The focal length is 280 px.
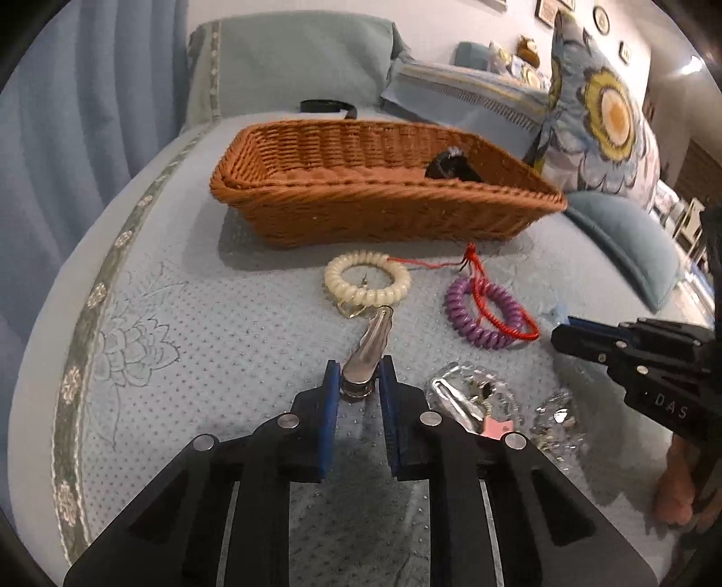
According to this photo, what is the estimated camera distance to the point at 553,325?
16.9 centimetres

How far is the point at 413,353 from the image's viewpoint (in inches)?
5.83

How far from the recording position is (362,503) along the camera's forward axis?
9.3 cm

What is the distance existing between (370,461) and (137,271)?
0.734 ft

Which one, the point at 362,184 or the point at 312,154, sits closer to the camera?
the point at 362,184

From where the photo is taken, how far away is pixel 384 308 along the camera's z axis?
6.29 inches

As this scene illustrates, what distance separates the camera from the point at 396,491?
0.098m

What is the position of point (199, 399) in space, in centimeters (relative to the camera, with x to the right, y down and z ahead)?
(-8.2, 5.1, 11.7)

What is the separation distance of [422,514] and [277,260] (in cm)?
17.8

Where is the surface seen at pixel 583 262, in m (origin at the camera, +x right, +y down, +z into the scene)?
(0.264, -0.043, 0.248)

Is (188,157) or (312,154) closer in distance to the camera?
(312,154)

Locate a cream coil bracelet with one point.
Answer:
(367, 285)

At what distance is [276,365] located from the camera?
0.136m

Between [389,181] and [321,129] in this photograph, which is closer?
[389,181]

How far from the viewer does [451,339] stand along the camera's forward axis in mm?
156

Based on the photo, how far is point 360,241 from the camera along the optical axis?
0.208 m

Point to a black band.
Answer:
(327, 106)

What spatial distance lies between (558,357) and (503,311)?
0.172ft

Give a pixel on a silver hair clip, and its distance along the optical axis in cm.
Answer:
(368, 348), 13.7 cm

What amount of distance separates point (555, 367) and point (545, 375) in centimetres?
1.2
